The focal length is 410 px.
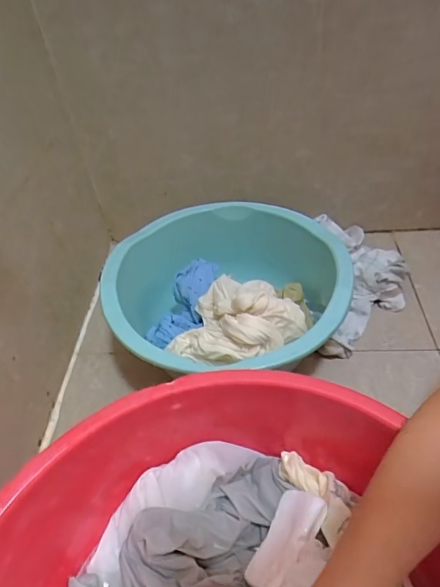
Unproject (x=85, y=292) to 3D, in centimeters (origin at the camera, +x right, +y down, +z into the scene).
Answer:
(-25.9, -0.2, 78.4)

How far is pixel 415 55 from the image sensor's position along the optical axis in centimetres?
67.0

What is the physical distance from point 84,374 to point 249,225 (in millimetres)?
388

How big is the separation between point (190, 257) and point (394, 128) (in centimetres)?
44.6

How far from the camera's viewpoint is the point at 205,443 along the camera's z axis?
497 millimetres

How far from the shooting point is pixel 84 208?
30.79 inches

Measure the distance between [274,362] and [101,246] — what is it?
51.0 cm

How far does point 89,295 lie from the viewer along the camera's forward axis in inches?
31.42

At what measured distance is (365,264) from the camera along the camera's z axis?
2.496 ft

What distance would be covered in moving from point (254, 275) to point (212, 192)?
9.18 inches

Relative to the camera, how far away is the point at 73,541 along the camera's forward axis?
1.529 ft

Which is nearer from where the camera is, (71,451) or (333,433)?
(71,451)

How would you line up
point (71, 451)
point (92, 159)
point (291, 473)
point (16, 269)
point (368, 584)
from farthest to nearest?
point (92, 159) → point (16, 269) → point (291, 473) → point (71, 451) → point (368, 584)

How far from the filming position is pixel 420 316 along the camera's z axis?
734mm

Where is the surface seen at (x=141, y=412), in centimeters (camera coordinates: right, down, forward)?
(-8.4, 12.7, 43.4)

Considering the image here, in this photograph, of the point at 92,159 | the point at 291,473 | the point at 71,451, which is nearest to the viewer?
the point at 71,451

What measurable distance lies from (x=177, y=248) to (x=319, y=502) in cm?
47.2

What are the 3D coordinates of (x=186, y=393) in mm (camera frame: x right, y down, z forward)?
(-36, 107, 438)

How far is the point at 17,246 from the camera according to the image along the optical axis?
0.576m

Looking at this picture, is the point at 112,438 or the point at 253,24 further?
the point at 253,24

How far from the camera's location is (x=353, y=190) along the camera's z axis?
2.802 ft

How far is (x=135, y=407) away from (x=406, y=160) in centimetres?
69.9
